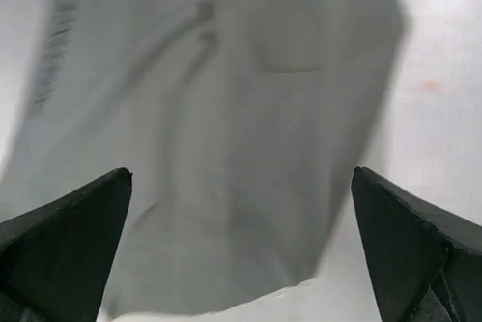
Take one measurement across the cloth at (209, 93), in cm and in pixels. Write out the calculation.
True size ~ 20.8 cm
Endpoints: (43, 43), (368, 141)
Apparent size = sqrt((368 - 43)**2 + (141 - 43)**2) = 339 px
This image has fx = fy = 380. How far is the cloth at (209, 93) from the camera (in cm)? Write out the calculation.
Distance from the camera = focal length * true size / apparent size = 380 * 20.8 / 339 = 23.3 cm
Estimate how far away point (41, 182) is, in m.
0.25
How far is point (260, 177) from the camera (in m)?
0.22
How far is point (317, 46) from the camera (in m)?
0.20
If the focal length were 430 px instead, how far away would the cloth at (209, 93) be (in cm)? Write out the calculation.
Distance from the camera = focal length * true size / apparent size = 430 * 20.8 / 339 = 26.4 cm
